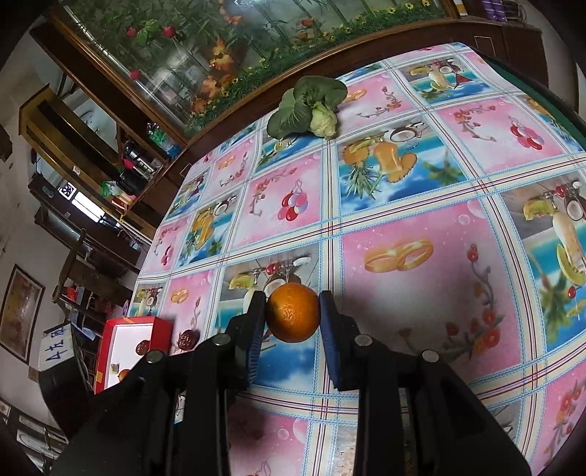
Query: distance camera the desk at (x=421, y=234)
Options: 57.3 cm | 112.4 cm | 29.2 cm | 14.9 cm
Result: 14.9 cm
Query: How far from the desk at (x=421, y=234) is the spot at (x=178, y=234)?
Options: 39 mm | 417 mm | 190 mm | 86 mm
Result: 417 mm
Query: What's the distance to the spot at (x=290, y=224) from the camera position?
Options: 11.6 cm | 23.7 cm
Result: 23.7 cm
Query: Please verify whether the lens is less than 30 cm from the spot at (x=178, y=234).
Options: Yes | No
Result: No
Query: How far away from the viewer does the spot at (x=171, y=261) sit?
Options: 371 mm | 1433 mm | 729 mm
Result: 371 mm
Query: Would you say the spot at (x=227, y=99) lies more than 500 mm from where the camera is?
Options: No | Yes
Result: Yes
